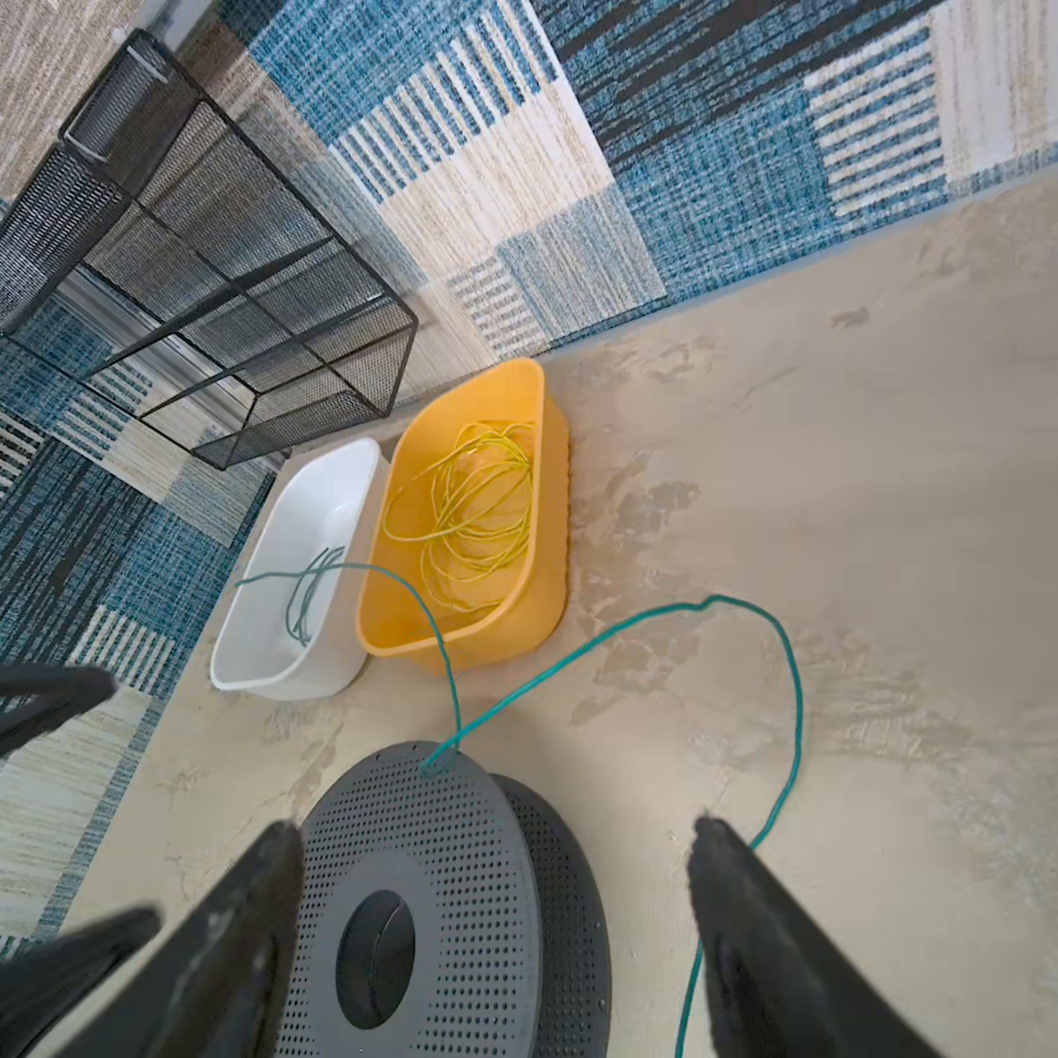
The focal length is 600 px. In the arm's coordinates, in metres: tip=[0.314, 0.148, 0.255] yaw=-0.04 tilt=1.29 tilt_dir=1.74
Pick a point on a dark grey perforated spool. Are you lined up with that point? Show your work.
Dark grey perforated spool: at (572, 1026)
Spot straight below the gripper: (836, 1014)
Error right in the image ~ -0.119 m
Error up in the image ~ 0.003 m
Image right, in the arm's axes = (cos(yaw), sin(yaw)) = (cos(-0.04), sin(-0.04)) = (0.999, -0.040)
Image up, in the arm's axes = (-sin(yaw), cos(yaw)) = (0.040, 0.999)
Move = error right * image right + error up * image up = -0.119 * (0.999, -0.040) + 0.003 * (0.040, 0.999) = (-0.119, 0.008) m
New position = tip + move = (0.314, 0.148) + (-0.119, 0.008) = (0.195, 0.156) m
Distance to move = sqrt((-0.119)**2 + 0.008**2) = 0.119 m
Lined up (within 0.02 m)? 0.119 >= 0.02, so no
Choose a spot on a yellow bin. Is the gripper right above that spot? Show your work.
Yellow bin: at (496, 633)
Spot straight below the gripper: (836, 1014)
Error right in the image ~ -0.126 m
Error up in the image ~ 0.187 m
Image right, in the arm's axes = (cos(yaw), sin(yaw)) = (cos(-0.04), sin(-0.04)) = (0.999, -0.040)
Image up, in the arm's axes = (-sin(yaw), cos(yaw)) = (0.040, 0.999)
Move = error right * image right + error up * image up = -0.126 * (0.999, -0.040) + 0.187 * (0.040, 0.999) = (-0.118, 0.192) m
New position = tip + move = (0.314, 0.148) + (-0.118, 0.192) = (0.196, 0.340) m
Distance to move = sqrt((-0.118)**2 + 0.192**2) = 0.225 m
Lined up (within 0.02 m)? 0.225 >= 0.02, so no
